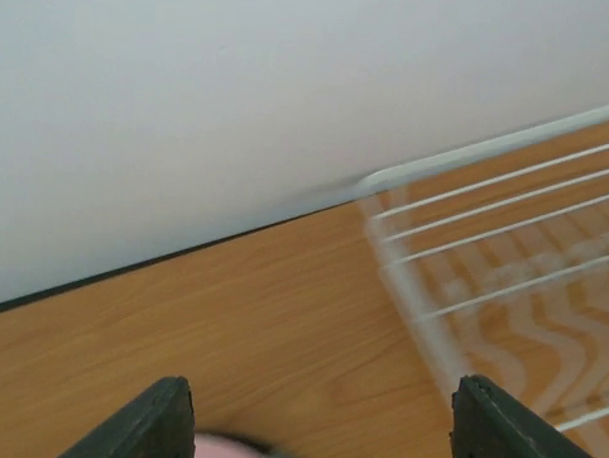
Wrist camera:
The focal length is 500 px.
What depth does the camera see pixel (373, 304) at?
43.2 cm from the camera.
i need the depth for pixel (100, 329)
The camera is 45.6 cm from pixel (100, 329).
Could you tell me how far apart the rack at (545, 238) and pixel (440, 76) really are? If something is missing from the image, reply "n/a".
Best guess: 18.4 cm.
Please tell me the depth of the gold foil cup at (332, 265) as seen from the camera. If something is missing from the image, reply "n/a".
n/a
